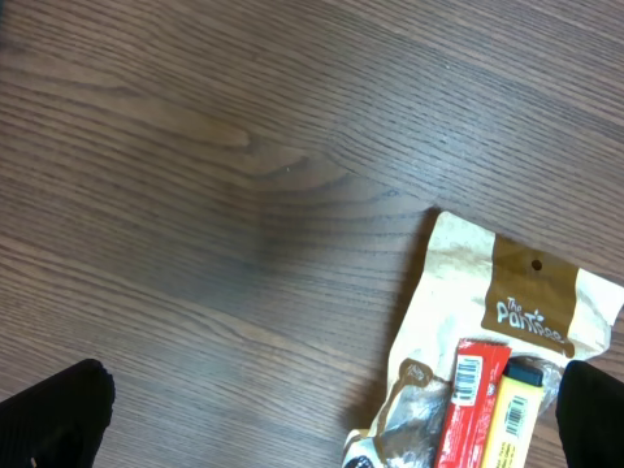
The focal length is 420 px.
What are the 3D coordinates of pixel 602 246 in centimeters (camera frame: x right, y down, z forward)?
(20.0, 0.9, 28.1)

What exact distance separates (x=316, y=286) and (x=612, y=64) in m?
0.239

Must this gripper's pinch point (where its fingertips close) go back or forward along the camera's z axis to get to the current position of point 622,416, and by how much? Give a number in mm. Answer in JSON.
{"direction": "back", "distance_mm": 27}

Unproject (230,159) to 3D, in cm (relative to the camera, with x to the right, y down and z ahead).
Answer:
(-5.3, -4.9, 27.8)

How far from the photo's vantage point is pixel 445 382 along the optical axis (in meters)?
0.272

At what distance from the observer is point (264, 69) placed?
10.47 inches

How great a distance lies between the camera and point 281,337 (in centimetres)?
30.2

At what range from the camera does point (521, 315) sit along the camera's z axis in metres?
0.260

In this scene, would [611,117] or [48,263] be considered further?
[48,263]

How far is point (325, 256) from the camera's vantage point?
289 millimetres

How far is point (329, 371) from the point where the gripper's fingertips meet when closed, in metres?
0.222

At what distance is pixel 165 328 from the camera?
0.995 feet

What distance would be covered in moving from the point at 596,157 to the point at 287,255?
21.5 centimetres

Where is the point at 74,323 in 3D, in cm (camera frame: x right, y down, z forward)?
(-16.9, 6.4, 30.5)

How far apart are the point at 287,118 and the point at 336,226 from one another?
77 mm

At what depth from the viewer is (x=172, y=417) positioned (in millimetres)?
318

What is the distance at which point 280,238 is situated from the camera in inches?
11.32

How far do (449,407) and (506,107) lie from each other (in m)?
0.197

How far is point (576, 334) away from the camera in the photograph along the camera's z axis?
0.889 feet

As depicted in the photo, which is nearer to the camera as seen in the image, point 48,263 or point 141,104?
point 141,104

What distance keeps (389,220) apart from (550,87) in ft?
0.434

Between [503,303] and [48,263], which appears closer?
[503,303]

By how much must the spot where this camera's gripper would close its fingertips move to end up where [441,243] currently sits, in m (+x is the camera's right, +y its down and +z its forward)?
(0.078, -0.028, 0.166)

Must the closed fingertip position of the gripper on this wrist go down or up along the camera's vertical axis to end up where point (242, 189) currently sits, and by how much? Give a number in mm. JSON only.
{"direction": "up", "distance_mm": 64}

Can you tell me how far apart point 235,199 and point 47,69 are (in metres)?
0.142
